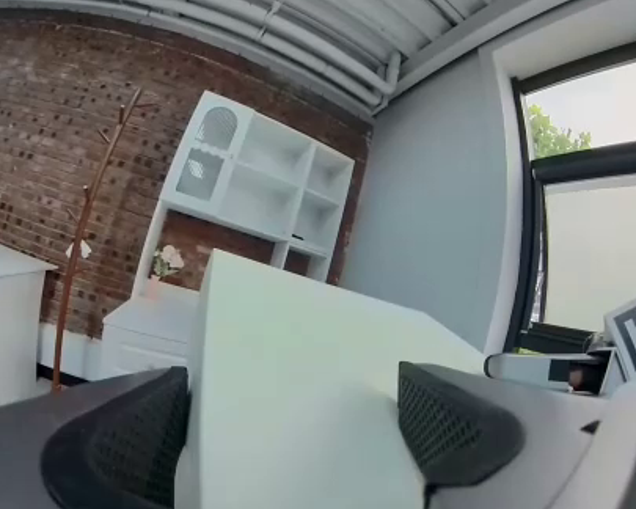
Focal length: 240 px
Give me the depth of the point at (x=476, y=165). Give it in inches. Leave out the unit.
43.4
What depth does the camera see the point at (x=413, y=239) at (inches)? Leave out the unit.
53.8
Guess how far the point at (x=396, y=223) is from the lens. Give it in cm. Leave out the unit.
151.3
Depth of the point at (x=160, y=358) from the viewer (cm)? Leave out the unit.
70.8
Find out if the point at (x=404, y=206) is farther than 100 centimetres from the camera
yes
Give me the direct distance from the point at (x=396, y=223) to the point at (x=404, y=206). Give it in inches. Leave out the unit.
4.8
